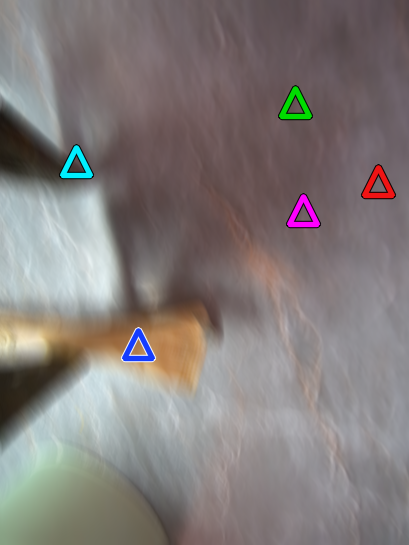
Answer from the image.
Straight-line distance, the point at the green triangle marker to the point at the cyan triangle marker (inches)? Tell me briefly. ~3 in
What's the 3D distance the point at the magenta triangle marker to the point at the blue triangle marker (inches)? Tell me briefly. 3 in or so.
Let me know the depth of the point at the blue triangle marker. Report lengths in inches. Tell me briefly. Somewhere near 3 in.
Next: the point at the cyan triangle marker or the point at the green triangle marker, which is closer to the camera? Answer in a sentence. That would be the point at the green triangle marker.
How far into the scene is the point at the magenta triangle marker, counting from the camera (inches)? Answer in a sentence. Its depth is about 3 in.
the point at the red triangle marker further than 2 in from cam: yes
